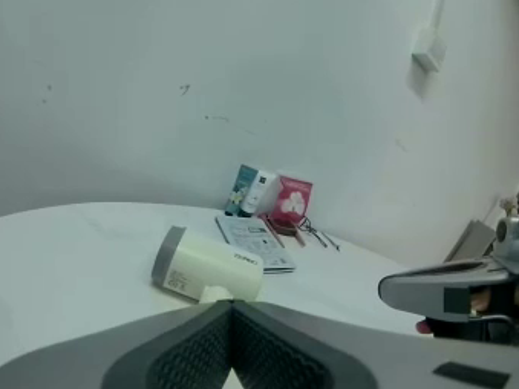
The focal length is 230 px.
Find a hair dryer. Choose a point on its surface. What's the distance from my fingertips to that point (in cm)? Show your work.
Where the fingertips would meet: at (242, 296), depth ≈ 11.0 cm
Hair dryer: at (207, 268), depth ≈ 22.5 cm
Ahead = object depth − fingertip depth = 22.5 − 11.0 = 11.5 cm
Right of the fingertips ≈ -2.7 cm
Down from the fingertips ≈ 2.6 cm
Total distance = √(ahead² + right² + down²) = √(11.5² + (-2.7)² + 2.6²) = 12.1 cm
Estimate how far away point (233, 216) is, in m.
0.461
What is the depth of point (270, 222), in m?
0.497
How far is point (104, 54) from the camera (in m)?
0.329
